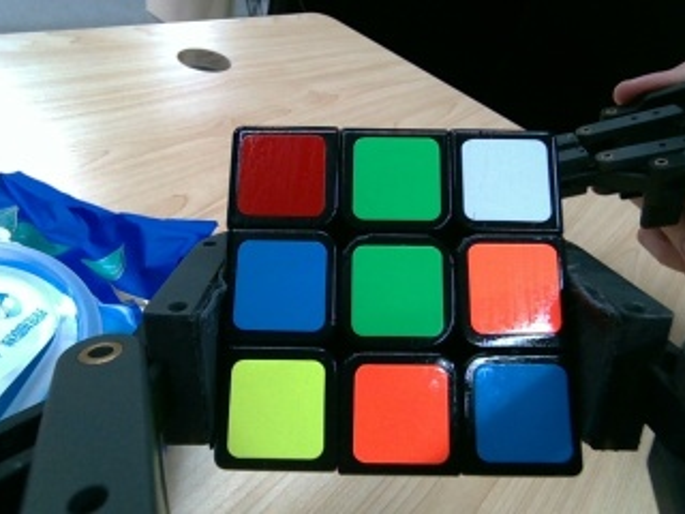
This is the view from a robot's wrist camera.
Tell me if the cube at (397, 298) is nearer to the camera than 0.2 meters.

yes

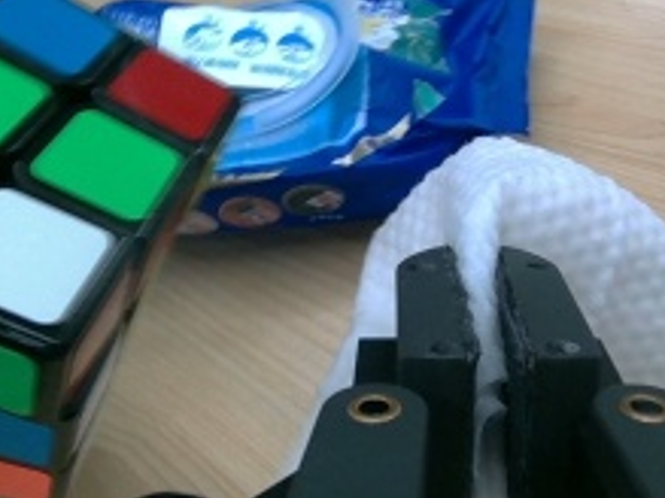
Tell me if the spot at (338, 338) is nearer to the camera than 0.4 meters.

yes

